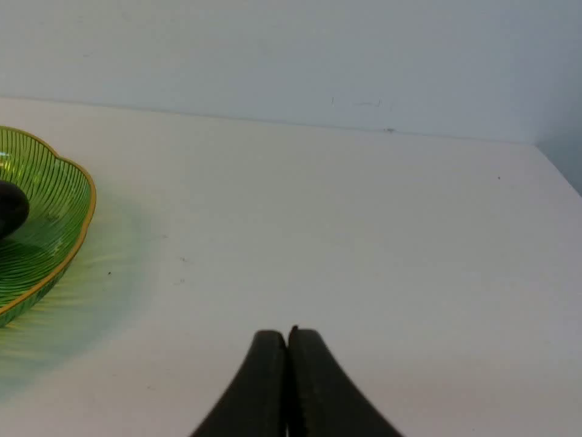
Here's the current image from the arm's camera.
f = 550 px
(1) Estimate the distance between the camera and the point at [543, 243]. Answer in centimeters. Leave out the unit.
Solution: 45.4
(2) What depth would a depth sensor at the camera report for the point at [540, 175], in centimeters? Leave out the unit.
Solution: 56.0
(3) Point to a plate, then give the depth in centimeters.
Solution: [52, 182], 39.1 cm
